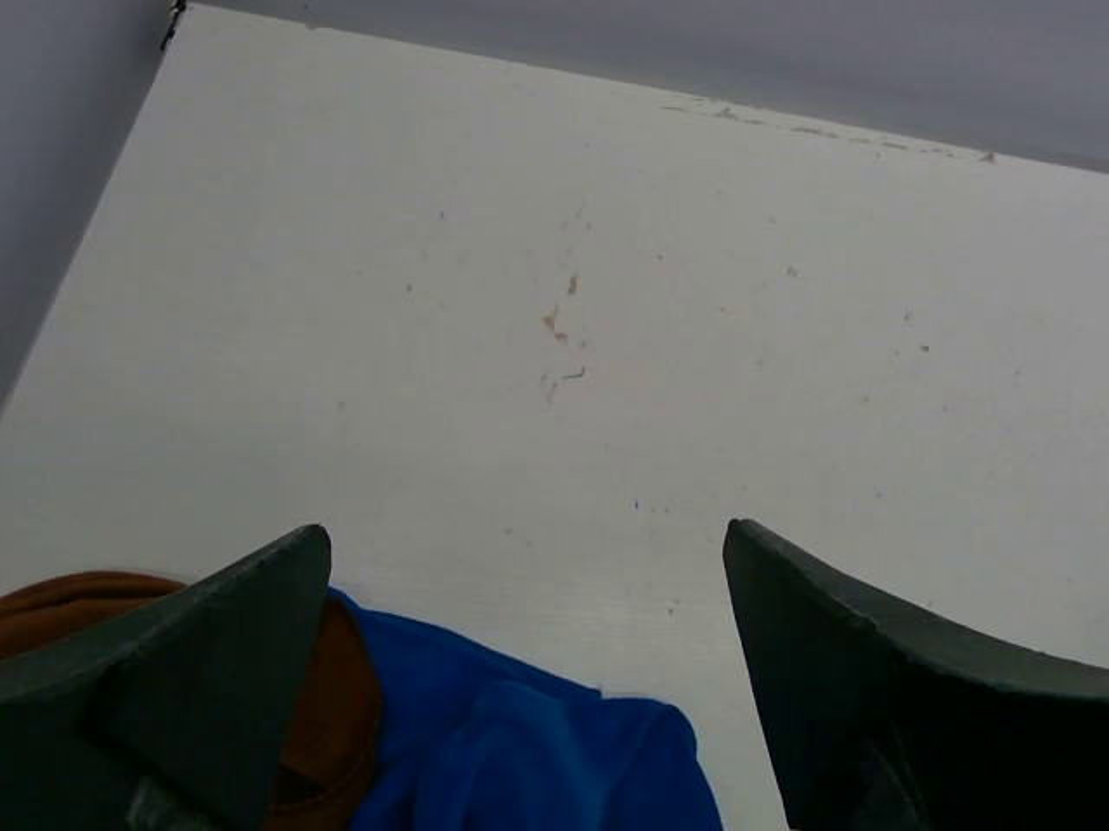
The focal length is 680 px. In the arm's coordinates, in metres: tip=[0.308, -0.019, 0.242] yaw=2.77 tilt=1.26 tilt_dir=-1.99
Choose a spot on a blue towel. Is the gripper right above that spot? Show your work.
Blue towel: pixel (491, 743)
Where the gripper would land: (488, 640)
Gap right in the picture ≈ 0.000 m
Gap up in the picture ≈ -0.048 m
Picture right, in the arm's axes = (cos(yaw), sin(yaw)) = (cos(2.77), sin(2.77)) = (-0.932, 0.363)
Picture up, in the arm's axes = (-sin(yaw), cos(yaw)) = (-0.363, -0.932)
Move = gap right · picture right + gap up · picture up = 0.000 · (-0.932, 0.363) + (-0.048) · (-0.363, -0.932) = (0.017, 0.045) m
Goal = tip + move = (0.308, -0.019) + (0.017, 0.045) = (0.325, 0.026) m
Distance to move = √(0.017² + 0.045²) = 0.048 m
Lined up (within 0.02 m)? 0.048 ≥ 0.02, so no
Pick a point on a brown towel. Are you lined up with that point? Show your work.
Brown towel: pixel (324, 774)
Where the gripper would land: (488, 640)
Gap right in the picture ≈ -0.070 m
Gap up in the picture ≈ -0.060 m
Picture right, in the arm's axes = (cos(yaw), sin(yaw)) = (cos(2.77), sin(2.77)) = (-0.932, 0.363)
Picture up, in the arm's axes = (-sin(yaw), cos(yaw)) = (-0.363, -0.932)
Move = gap right · picture right + gap up · picture up = -0.070 · (-0.932, 0.363) + (-0.060) · (-0.363, -0.932) = (0.087, 0.031) m
Goal = tip + move = (0.308, -0.019) + (0.087, 0.031) = (0.395, 0.012) m
Distance to move = √(0.087² + 0.031²) = 0.092 m
Lined up (within 0.02 m)? 0.092 ≥ 0.02, so no
